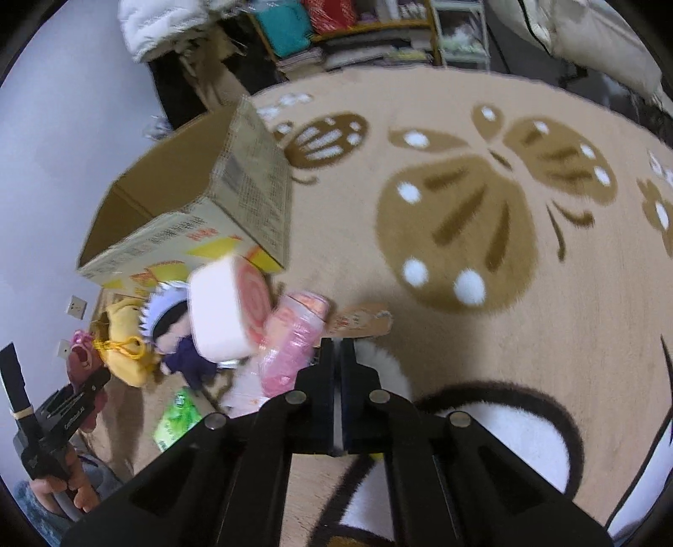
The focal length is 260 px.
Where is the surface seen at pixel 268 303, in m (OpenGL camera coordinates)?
(-0.056, -0.020, -0.213)

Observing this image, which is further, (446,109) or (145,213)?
(145,213)

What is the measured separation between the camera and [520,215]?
0.184 m

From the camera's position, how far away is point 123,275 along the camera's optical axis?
206 mm

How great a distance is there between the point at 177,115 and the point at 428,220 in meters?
1.178

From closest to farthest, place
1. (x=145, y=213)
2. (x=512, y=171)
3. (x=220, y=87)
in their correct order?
1. (x=512, y=171)
2. (x=145, y=213)
3. (x=220, y=87)

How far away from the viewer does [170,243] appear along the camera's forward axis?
0.170 meters

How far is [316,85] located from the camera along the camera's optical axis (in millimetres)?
398

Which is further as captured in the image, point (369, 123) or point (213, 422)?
point (369, 123)

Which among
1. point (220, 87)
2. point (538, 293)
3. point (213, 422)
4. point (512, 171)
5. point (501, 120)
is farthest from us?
point (220, 87)

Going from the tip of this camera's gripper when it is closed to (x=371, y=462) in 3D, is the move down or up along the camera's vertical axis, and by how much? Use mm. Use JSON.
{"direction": "down", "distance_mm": 91}

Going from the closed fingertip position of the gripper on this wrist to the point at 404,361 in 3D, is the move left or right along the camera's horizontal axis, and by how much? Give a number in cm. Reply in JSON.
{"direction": "right", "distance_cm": 4.7}

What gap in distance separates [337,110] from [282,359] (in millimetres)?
339

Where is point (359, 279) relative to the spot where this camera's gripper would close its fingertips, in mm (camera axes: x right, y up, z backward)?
(18, 37, -79)

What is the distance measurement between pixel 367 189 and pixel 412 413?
215 mm

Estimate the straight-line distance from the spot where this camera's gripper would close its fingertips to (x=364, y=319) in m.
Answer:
0.047

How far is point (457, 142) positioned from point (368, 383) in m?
0.269

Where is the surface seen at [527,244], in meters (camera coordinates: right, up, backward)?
(0.162, 0.030, -0.174)

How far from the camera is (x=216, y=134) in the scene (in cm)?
22.9

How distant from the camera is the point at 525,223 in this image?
0.180m

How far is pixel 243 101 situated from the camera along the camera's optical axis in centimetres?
18.3

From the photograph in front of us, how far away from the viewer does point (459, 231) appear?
19.8 centimetres

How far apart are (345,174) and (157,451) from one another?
1.205 feet

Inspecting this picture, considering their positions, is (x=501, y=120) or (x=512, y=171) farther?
(x=501, y=120)

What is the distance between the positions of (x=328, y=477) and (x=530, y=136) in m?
0.402

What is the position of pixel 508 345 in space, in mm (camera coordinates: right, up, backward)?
(125, -48, -152)

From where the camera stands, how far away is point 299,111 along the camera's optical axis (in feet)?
1.146
